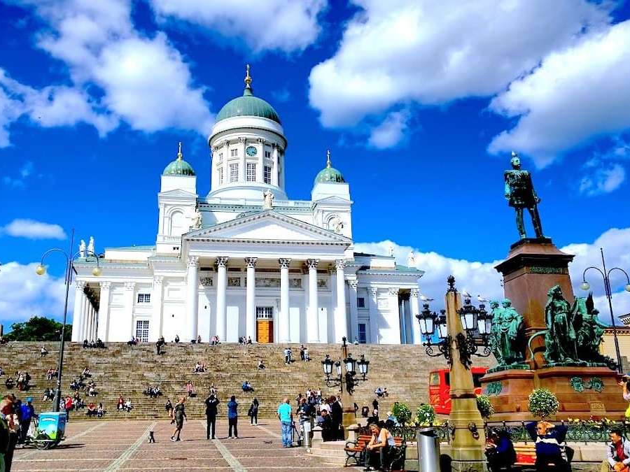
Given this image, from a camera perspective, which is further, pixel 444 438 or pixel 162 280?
pixel 162 280

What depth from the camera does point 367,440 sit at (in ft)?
52.0

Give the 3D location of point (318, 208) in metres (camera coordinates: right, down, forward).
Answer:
(0.42, -3.07, 68.31)

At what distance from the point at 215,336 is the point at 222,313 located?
15.3ft

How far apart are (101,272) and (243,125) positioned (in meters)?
23.9

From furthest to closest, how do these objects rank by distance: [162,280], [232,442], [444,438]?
[162,280]
[232,442]
[444,438]

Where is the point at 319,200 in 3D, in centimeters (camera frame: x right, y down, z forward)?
(50, -393, 6862)

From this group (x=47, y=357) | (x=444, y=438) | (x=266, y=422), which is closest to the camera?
(x=444, y=438)

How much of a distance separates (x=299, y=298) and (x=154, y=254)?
15.0 m

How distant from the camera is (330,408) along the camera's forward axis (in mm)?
22577

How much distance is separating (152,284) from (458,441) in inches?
2116

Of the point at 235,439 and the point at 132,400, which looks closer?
the point at 235,439

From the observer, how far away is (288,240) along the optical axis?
55.7 metres

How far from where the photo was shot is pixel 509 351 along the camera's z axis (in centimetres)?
1511

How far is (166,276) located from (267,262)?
1015 cm

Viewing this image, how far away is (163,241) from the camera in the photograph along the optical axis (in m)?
62.6

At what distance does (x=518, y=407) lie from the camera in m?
14.1

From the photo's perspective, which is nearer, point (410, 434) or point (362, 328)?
point (410, 434)

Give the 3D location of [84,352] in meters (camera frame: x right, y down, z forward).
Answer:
(-15.60, 7.91, 42.27)

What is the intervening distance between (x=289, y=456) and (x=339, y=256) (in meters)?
39.4

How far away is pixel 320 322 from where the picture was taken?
5747cm

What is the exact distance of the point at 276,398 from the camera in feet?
123

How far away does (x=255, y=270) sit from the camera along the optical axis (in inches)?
2310
